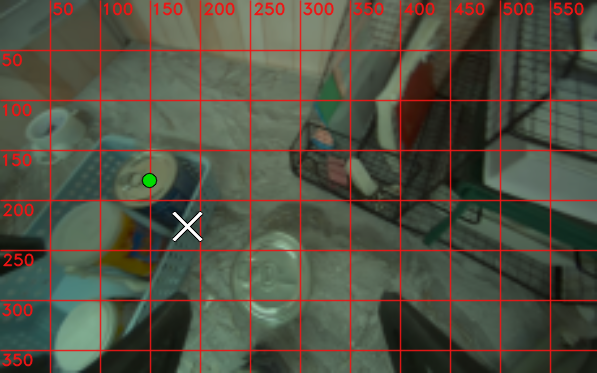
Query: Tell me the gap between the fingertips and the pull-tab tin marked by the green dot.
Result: Approximately 27.2 cm
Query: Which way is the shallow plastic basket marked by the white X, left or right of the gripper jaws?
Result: Left
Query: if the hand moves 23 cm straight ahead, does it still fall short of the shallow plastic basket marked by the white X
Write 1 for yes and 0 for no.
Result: 0
